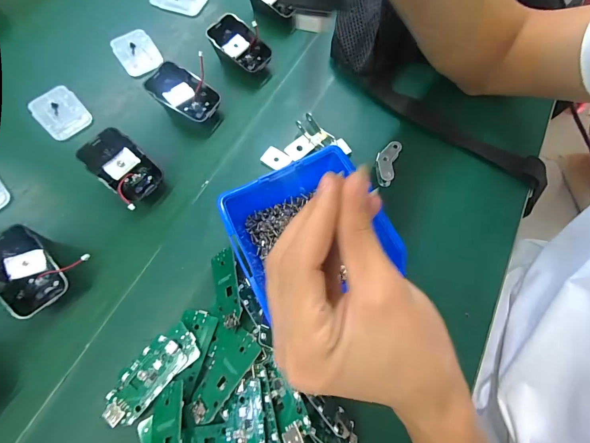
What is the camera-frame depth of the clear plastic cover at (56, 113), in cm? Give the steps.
Opposite edges: (44, 93), (76, 134)
Physical size across the line of sight ≈ 5.7 cm
Size in pixels = √((76 - 44)² + (134 - 93)²) = 52 px
Focal length ≈ 300 px
Depth = focal length · physical size / size in pixels = 300 · 5.7 / 52 = 32.9 cm
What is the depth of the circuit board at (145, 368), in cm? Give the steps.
Opposite edges: (191, 332), (104, 420)
Physical size across the line of sight ≈ 9.5 cm
Size in pixels = √((191 - 104)² + (420 - 332)²) = 124 px
Depth = focal length · physical size / size in pixels = 300 · 9.5 / 124 = 23.0 cm
